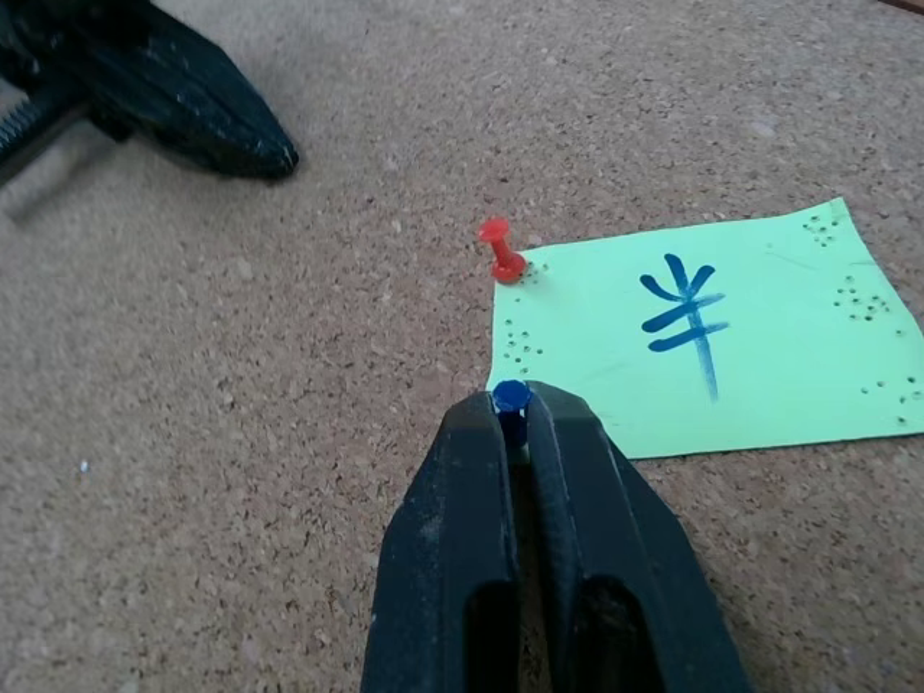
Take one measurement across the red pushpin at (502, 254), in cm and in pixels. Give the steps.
True size ≈ 1.4 cm
Opposite edges: (487, 221), (515, 280)
Size in pixels = √((515 - 487)² + (280 - 221)²) = 65 px
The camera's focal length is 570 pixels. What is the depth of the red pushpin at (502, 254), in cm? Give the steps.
Distance from the camera = focal length × true size / size in pixels = 570 × 1.4 / 65 = 12.3 cm
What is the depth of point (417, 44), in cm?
19.4
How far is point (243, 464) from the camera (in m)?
0.115
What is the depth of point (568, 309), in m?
0.120
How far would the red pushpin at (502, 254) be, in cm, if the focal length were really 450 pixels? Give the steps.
Distance from the camera = focal length × true size / size in pixels = 450 × 1.4 / 65 = 9.7 cm
